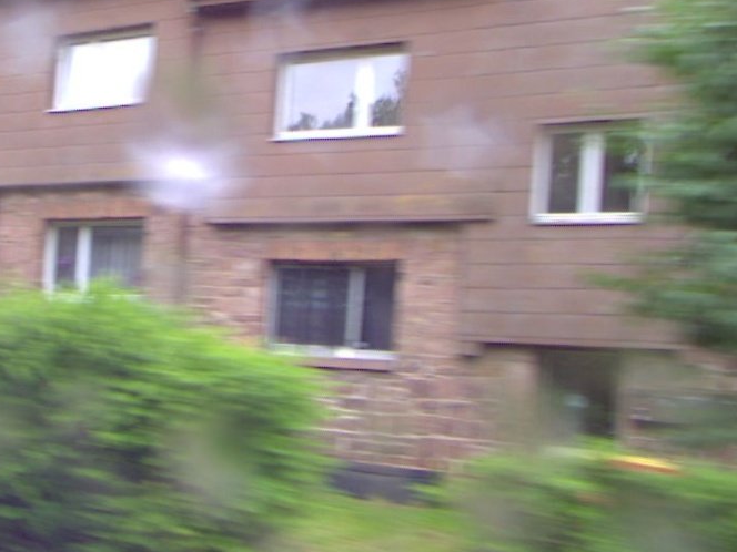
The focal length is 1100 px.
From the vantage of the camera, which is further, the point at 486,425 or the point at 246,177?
the point at 246,177

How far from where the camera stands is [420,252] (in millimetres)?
13955

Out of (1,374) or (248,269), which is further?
(248,269)

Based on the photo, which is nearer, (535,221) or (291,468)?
(291,468)

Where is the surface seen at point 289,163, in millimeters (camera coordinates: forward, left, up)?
(14391, 1042, 1387)

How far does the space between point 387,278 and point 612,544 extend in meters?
9.46

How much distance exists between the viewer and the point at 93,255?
16.0 meters

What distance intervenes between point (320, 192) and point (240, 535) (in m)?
8.58

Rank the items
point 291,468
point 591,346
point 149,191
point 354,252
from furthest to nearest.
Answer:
point 149,191, point 354,252, point 591,346, point 291,468

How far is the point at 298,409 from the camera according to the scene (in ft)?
20.8

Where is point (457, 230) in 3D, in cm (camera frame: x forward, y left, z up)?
(1382, -100, 52)

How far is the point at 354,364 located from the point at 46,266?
16.4 ft

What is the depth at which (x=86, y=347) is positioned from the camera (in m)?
6.14

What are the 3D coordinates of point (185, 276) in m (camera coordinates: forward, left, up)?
(14.84, 2.46, 0.01)

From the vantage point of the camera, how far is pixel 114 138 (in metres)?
15.3

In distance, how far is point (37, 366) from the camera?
243 inches

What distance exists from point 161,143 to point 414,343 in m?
4.39

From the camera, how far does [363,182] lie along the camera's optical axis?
14.1 metres

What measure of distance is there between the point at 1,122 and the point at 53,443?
1099cm

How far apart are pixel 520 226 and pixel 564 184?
2591mm

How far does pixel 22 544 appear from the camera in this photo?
6.50m

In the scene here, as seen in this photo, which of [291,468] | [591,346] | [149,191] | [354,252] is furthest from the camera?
[149,191]

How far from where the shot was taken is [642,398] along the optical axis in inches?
507
